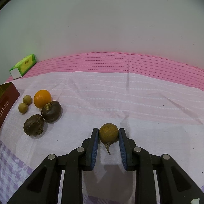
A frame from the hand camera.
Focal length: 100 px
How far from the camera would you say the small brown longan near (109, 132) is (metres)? Approximately 0.107 m.
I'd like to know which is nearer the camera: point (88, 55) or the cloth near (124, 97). The cloth near (124, 97).
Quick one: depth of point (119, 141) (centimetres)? Approximately 11.0 cm.
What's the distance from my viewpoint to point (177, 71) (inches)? Approximately 9.0 in.
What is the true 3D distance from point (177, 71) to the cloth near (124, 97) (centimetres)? Approximately 22.8 cm.
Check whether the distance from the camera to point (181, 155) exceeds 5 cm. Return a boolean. True
